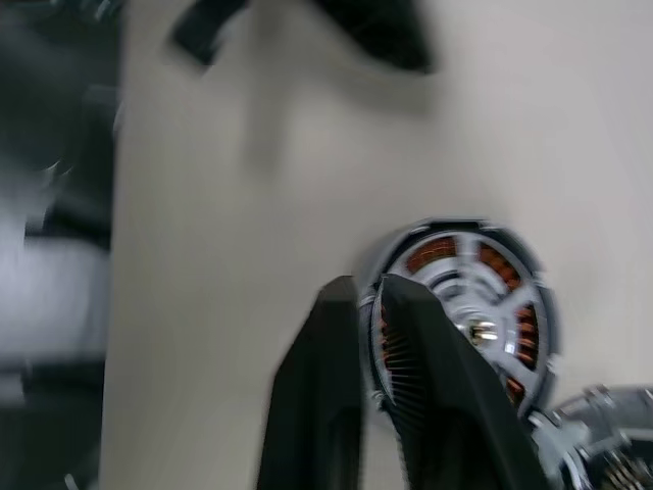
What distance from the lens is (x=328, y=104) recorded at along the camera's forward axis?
18.9 cm

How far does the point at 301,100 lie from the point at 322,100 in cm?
1.0

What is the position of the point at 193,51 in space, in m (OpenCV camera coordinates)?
(-0.047, -0.071, 0.142)

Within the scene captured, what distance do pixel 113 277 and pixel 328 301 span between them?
11.1cm

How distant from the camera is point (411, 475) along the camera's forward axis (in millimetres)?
71

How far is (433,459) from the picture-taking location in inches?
2.56

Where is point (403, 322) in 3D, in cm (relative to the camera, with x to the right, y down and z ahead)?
(1.6, 1.4, 7.8)

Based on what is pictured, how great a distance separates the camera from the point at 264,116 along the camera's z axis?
18.0cm

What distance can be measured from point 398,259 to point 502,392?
0.10 metres

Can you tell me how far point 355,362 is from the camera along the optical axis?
66 millimetres

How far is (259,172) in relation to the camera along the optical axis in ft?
0.58

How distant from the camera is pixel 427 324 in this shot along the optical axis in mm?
74

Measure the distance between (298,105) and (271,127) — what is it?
0.056 ft

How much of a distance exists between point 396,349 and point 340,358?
21 mm

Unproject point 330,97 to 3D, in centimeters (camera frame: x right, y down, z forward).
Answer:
(0.3, -7.2, 19.0)

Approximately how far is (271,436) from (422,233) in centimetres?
12.0

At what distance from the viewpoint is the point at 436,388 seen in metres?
0.06

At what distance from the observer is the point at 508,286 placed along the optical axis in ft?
0.53
